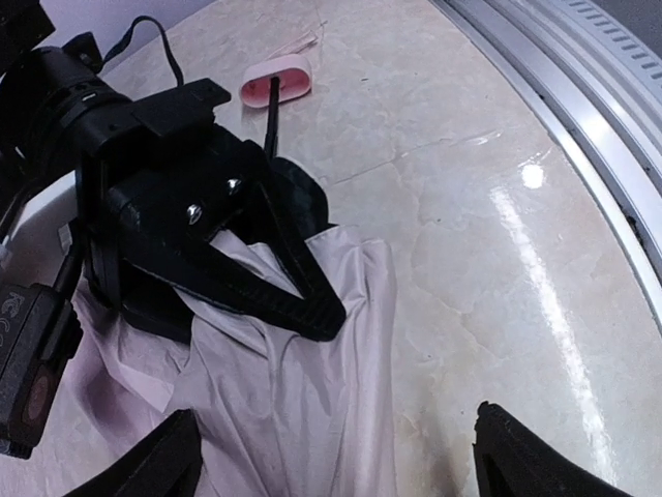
How far off is pixel (438, 175) from whoever took this picture?
0.187 meters

Point to the cloth, then give the depth in meters.
(341, 467), 0.103 meters

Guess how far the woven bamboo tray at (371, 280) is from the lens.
no woven bamboo tray visible

So how far away from us is pixel (335, 326) in this picture?
0.124 meters

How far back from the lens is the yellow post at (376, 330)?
no yellow post in view

